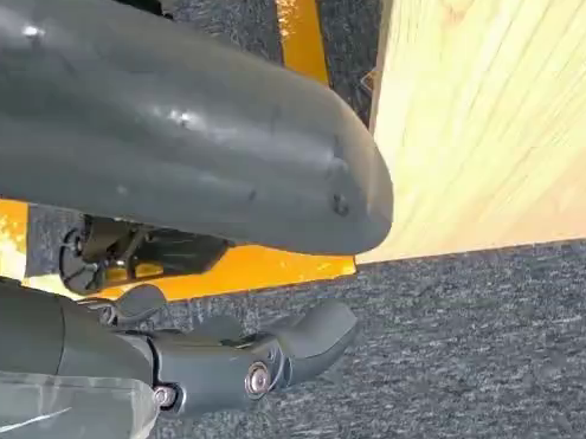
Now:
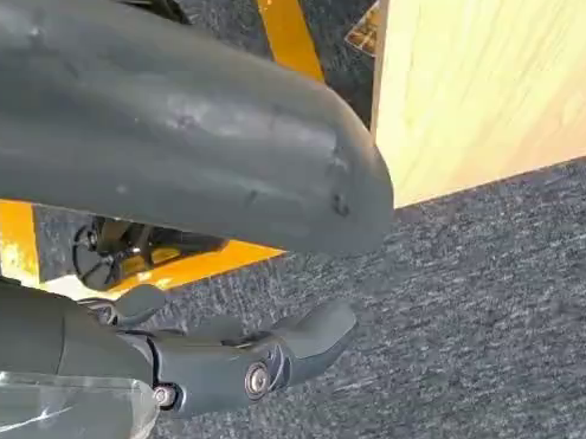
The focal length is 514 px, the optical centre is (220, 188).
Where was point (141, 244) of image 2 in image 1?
[127, 256]
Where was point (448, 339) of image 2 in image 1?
[414, 401]
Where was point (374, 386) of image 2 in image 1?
[333, 436]
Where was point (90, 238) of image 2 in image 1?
[77, 244]
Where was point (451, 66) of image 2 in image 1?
[444, 150]
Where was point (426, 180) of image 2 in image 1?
[417, 239]
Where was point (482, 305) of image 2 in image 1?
[453, 373]
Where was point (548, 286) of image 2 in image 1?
[523, 365]
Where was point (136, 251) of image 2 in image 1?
[120, 263]
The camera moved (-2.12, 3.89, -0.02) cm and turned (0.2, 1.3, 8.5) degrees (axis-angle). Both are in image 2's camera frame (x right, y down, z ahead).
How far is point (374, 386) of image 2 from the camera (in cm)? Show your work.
Match in image 1: (333, 436)
Lens distortion: small
Without the rotation = (333, 436) rotated by (-0.2, -1.3, -8.5) degrees = (356, 418)
Disparity in y = 418 - 386 = 32 px
Pixels from centre = 418 - 188 = 230 px
Depth = (focal length · move down - pixels from centre · move ahead) / disparity = (514 · 3.89 - 230 · (-0.02)) / 32 = (1999.46 - (-4.6)) / 32 = 2004.06 / 32 = 62.6 cm
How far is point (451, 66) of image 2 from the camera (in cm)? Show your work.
Match in image 1: (444, 150)
Lens distortion: small
Without the rotation = (444, 150) rotated by (-0.2, -1.3, -8.5) degrees = (422, 121)
Disparity in y = 121 - 66 = 55 px
Pixels from centre = 121 - 188 = -67 px
Depth = (focal length · move down - pixels from centre · move ahead) / disparity = (514 · 3.89 - (-67) · (-0.02)) / 55 = (1999.46 - 1.34) / 55 = 1998.12 / 55 = 36.3 cm
